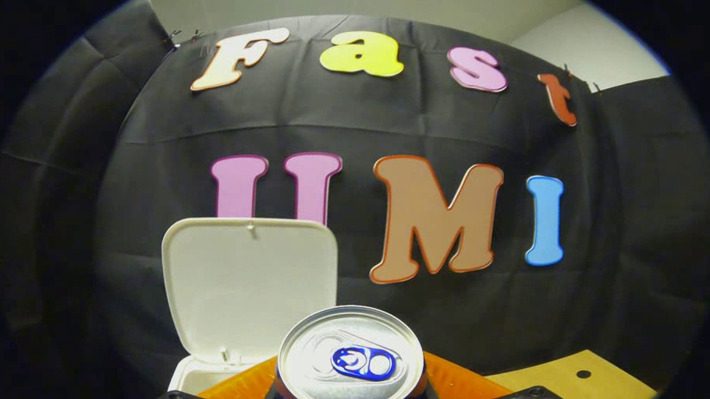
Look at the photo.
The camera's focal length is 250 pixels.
<question>Determine whether the pop can at (x=350, y=365) is positioned at a distance of less than 52 mm from the camera. Reply YES or NO.</question>
<answer>NO</answer>
<question>If you measured straight from the pop can at (x=350, y=365) to the bin lid at (x=249, y=285) with a ruler, what would you get in millimeters? Roughly is fine.</question>
<answer>approximately 176 mm</answer>
<question>From where this photo was taken, how far away is point (x=221, y=328) in millimeters? Roughly is fine.</question>
<answer>approximately 201 mm</answer>
<question>What's the 3D distance point (x=221, y=328) to point (x=291, y=157) in millimeters? Roughly is fine.</question>
<answer>approximately 401 mm</answer>
